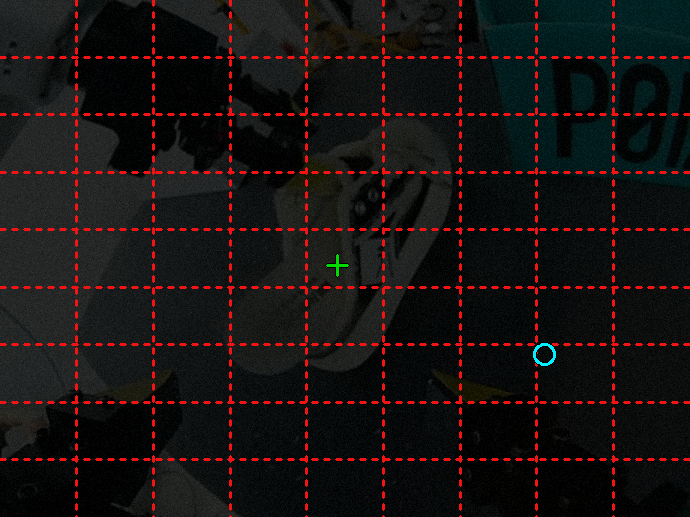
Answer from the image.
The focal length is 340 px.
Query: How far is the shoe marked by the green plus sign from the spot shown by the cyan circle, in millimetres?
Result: Around 181 mm
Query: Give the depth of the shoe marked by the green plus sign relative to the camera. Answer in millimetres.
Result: Around 274 mm
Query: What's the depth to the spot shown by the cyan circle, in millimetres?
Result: Around 210 mm
